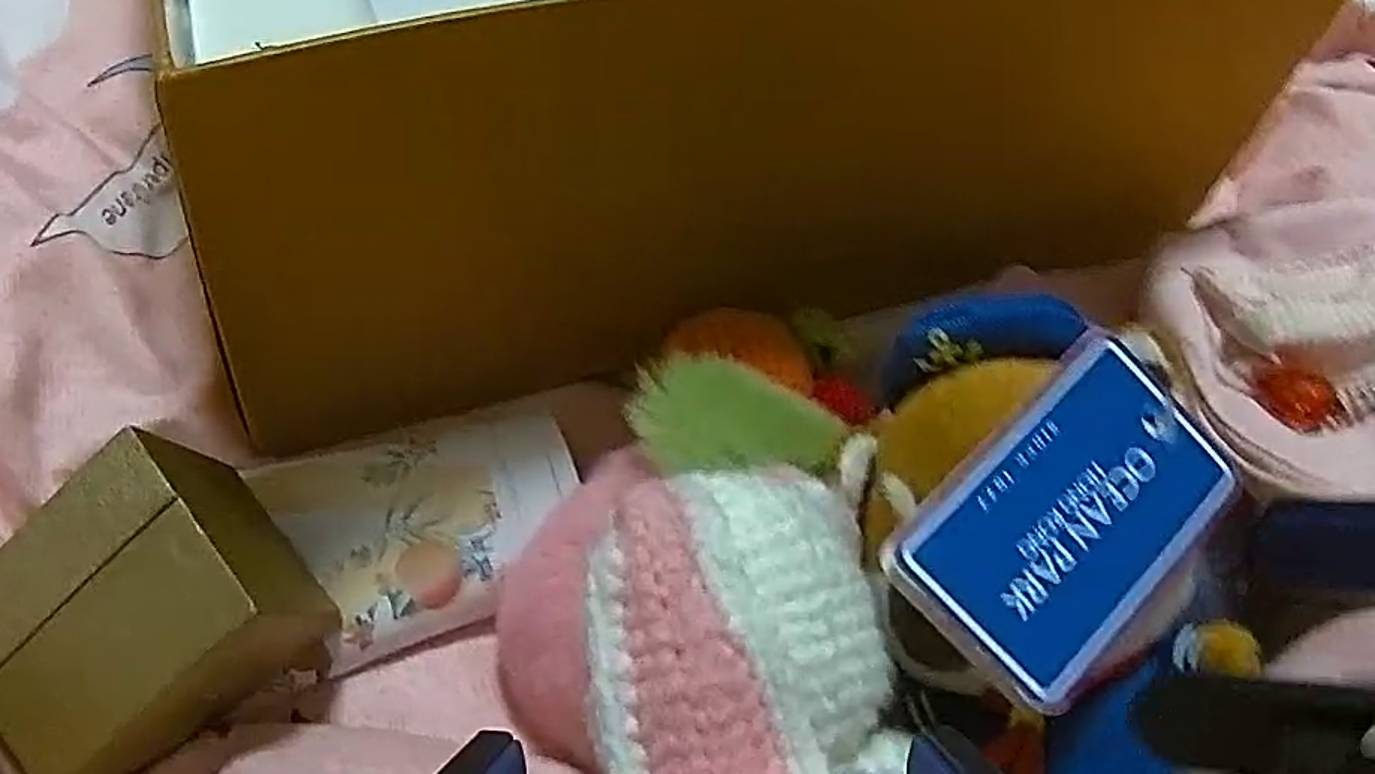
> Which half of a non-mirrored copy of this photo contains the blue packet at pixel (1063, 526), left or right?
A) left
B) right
B
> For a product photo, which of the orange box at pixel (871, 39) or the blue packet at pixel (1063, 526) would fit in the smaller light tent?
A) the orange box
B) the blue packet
B
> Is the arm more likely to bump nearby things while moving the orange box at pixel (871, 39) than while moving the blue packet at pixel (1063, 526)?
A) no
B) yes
B
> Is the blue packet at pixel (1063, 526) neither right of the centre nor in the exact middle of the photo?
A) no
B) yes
A
